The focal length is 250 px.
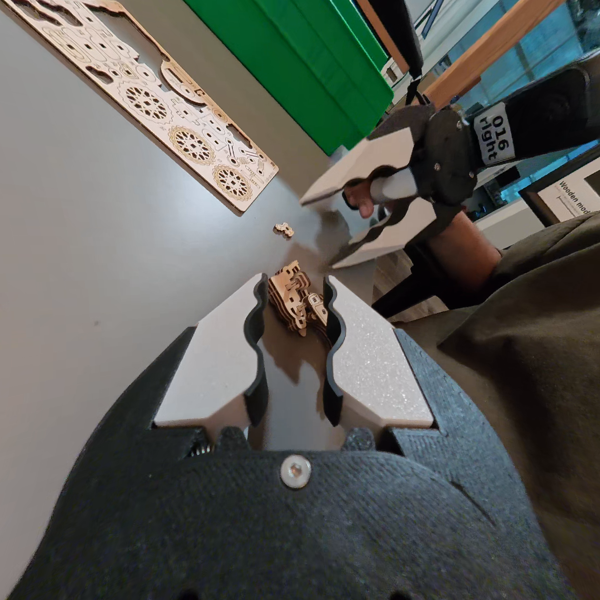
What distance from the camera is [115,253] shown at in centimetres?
12.7

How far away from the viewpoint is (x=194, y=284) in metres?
0.149

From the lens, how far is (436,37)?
3.911m

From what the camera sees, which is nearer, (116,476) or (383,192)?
(116,476)

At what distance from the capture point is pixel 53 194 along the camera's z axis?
11.9 centimetres

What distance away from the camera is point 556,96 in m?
0.147

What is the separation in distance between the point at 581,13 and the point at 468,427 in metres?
6.177

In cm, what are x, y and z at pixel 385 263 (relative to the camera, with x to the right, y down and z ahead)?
(66.3, -27.9, 194.5)

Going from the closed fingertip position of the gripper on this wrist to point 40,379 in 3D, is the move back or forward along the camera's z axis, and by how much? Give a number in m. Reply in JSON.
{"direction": "back", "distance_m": 0.059}

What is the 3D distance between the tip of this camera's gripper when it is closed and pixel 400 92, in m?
4.606

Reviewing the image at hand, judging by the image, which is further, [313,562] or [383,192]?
[383,192]

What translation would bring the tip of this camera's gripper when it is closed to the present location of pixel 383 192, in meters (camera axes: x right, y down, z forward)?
(0.077, -0.084, 0.078)

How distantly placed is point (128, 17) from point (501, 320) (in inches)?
16.51

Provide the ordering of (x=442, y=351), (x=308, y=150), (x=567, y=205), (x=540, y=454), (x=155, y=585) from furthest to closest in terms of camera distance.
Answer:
(x=567, y=205), (x=308, y=150), (x=442, y=351), (x=540, y=454), (x=155, y=585)

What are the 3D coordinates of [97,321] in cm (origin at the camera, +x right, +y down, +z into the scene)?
(-9.0, 1.0, 11.2)

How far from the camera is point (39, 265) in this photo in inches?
4.17

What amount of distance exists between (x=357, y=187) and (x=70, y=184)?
0.702ft

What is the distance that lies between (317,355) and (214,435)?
133 millimetres

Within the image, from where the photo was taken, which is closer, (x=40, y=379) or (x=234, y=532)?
(x=234, y=532)

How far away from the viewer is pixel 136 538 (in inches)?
1.65

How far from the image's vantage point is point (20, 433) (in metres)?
0.086

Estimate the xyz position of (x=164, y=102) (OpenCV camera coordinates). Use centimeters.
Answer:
(-10.0, -14.6, 18.6)

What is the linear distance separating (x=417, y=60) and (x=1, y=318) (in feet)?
5.743

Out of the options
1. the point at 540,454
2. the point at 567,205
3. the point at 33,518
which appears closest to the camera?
the point at 33,518

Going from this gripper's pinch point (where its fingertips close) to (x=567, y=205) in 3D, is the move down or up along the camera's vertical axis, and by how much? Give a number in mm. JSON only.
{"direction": "up", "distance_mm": 187}

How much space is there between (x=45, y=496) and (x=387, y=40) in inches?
66.65

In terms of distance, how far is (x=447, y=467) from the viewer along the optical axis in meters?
0.055
